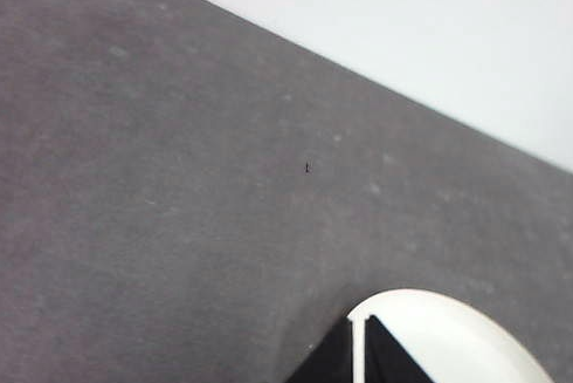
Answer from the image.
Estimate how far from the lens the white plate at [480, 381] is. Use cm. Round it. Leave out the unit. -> 42
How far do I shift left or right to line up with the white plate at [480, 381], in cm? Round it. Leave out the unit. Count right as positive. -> 9
